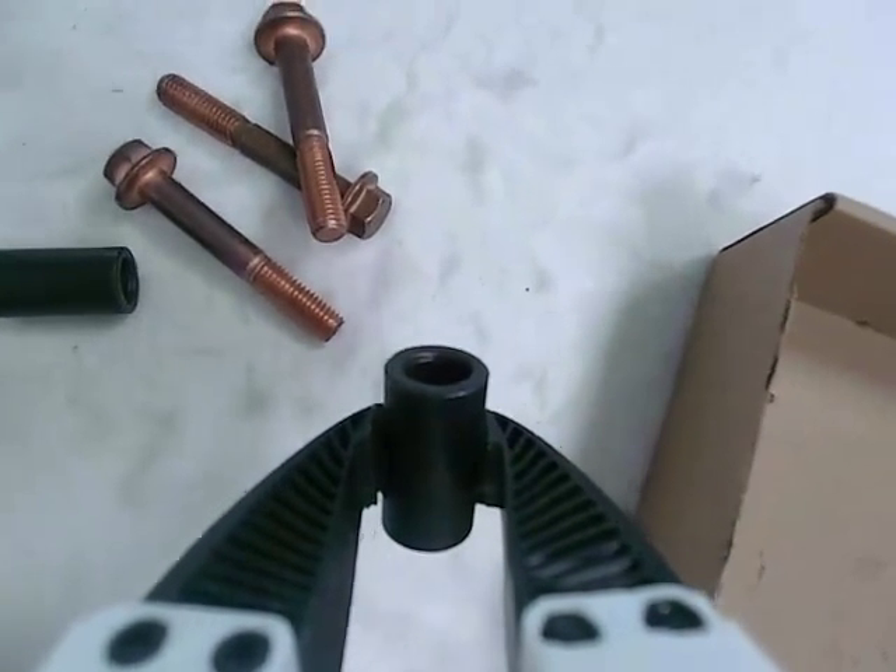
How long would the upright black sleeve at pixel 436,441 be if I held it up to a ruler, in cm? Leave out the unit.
4
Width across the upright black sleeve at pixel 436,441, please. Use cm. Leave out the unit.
2
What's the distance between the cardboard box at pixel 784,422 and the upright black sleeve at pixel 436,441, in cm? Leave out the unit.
14
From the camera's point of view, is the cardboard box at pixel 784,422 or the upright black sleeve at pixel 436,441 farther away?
cardboard box
